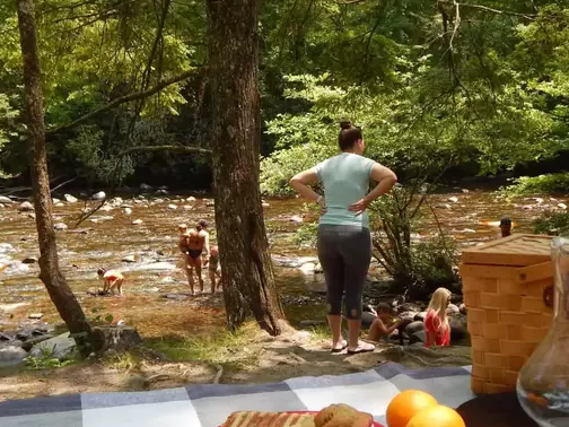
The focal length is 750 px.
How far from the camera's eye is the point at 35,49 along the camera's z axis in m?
5.58

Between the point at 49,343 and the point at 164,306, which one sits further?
the point at 164,306

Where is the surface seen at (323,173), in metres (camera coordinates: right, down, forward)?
(0.26, -0.26, 4.93)

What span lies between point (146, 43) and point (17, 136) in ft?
63.1

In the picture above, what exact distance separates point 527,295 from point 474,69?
573 centimetres

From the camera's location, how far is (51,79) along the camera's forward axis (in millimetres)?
7087

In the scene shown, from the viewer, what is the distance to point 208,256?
12251 mm

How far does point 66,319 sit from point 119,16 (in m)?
2.57

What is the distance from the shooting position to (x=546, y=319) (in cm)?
147

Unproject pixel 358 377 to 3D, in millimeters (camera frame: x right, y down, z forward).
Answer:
(177, 393, 1791)

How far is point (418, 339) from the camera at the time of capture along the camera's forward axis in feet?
27.8

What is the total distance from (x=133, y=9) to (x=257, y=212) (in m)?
2.15

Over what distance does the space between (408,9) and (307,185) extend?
13.8 meters

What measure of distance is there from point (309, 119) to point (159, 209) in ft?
35.1

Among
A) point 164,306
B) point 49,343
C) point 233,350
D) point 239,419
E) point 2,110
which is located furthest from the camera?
point 2,110

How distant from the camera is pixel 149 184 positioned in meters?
25.9

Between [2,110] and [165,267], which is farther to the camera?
[2,110]

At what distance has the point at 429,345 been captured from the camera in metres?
7.38

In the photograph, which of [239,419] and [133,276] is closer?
[239,419]

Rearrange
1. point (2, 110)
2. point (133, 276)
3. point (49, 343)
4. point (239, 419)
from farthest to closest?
point (2, 110)
point (133, 276)
point (49, 343)
point (239, 419)

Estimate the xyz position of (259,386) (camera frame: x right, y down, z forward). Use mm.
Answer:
(-57, 396, 1732)

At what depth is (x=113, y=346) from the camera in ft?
16.9

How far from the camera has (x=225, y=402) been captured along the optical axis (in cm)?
164
